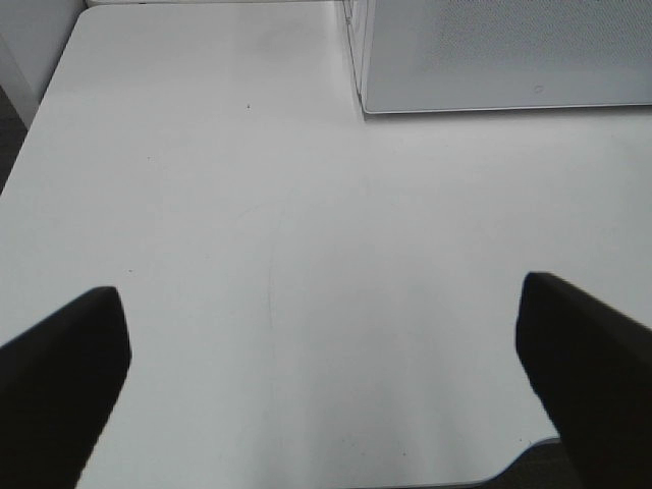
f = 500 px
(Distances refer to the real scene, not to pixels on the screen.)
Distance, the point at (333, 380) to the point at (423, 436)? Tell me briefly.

It's about 72 millimeters.

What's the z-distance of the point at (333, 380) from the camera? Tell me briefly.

Estimated at 370 millimeters.

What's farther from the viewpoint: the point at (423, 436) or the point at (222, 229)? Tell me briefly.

The point at (222, 229), I'd say.

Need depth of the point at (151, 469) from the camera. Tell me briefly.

Looks like 333 millimeters.

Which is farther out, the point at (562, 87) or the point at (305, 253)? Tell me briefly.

It would be the point at (562, 87).

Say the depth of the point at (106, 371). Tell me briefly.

Estimated at 111 millimeters.

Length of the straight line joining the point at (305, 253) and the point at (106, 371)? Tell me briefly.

About 333 millimeters.

